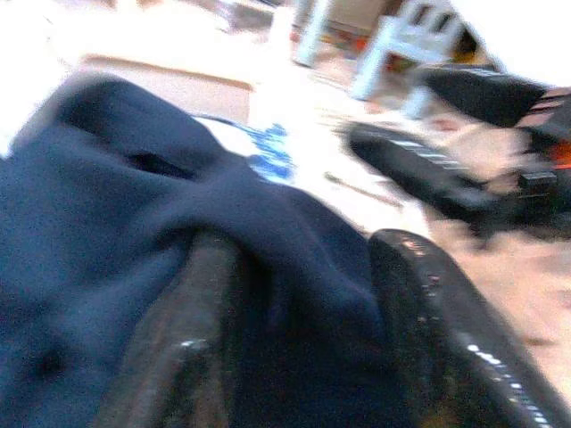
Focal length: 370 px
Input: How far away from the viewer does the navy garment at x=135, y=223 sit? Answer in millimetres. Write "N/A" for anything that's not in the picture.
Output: 94
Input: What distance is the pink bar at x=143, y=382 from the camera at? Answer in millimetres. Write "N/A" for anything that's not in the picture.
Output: N/A
